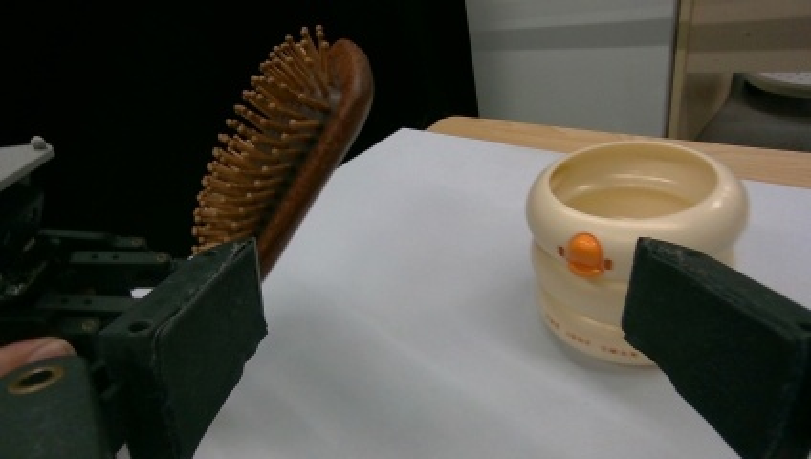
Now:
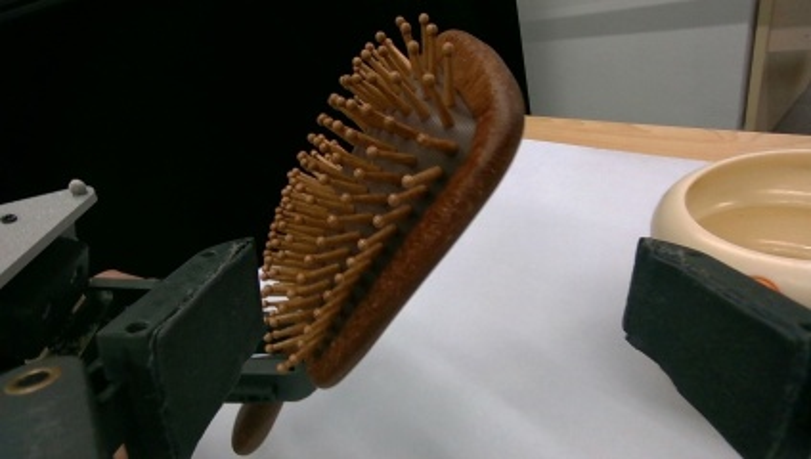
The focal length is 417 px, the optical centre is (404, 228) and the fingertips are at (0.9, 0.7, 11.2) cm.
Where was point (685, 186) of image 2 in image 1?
[553, 169]
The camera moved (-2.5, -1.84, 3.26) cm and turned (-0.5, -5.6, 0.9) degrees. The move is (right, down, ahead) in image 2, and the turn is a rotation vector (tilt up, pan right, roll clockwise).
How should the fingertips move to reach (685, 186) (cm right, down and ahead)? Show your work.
In image 1: (553, 169)
Lens distortion: small
With the camera's turn undone = (553, 169) rotated by (0.5, 5.6, -0.9) degrees = (600, 160)
Disparity in x = 600 - 685 = -85 px
Pixels from centre = 600 - 404 = 196 px
Depth = (focal length × move right - pixels from centre × move ahead) / disparity = (417 × (-2.5) - 196 × 3.26) / (-85) = (-1042.5 - 638.96) / (-85) = -1681.46 / (-85) = 19.8 cm
Right of the camera ≈ 13.5 cm
Down from the camera ≈ -2.0 cm
Offset = (right, down, depth) - fingertips = (13.5, -2.0, 19.8) - (0.9, 0.7, 11.2) = (12.6, -2.7, 8.6) cm
Is that point where the fingertips would close? no
